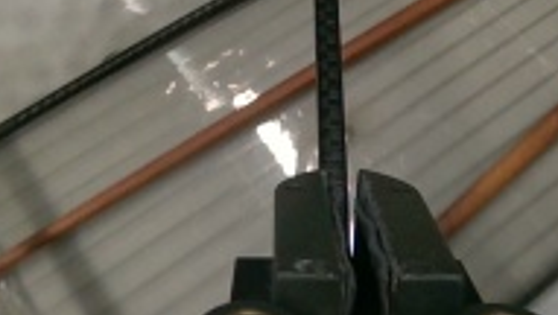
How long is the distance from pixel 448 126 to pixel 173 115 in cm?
9.6

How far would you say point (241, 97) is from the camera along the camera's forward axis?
22.7 centimetres

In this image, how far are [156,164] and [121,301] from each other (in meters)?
0.047

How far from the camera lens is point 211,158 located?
21.6 centimetres

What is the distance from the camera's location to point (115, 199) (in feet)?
0.686

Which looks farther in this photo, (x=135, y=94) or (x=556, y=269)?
(x=135, y=94)

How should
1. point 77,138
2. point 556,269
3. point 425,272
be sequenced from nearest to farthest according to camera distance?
point 425,272 → point 556,269 → point 77,138

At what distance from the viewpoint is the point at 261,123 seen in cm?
22.2

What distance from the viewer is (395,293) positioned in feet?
0.240

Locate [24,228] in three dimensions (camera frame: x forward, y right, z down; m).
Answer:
(0.207, -0.083, 0.024)

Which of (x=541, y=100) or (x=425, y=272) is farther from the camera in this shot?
(x=541, y=100)

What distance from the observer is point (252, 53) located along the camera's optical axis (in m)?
0.236

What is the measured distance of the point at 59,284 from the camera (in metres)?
0.198

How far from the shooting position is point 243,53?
9.29 inches

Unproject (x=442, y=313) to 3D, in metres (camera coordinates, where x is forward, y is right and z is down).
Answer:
(0.073, 0.019, 0.018)

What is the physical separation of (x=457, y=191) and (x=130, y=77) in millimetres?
122

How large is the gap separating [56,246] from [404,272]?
15.7 centimetres
